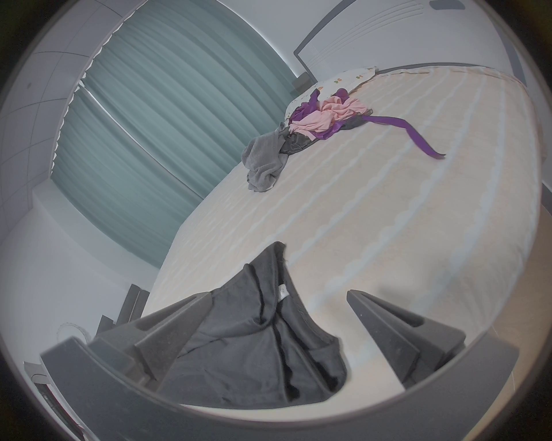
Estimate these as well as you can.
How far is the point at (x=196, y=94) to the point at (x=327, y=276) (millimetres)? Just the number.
1784
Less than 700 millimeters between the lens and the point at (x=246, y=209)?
yes
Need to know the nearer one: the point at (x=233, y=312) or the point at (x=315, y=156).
point at (x=233, y=312)
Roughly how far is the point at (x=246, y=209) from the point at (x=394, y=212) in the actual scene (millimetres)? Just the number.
385
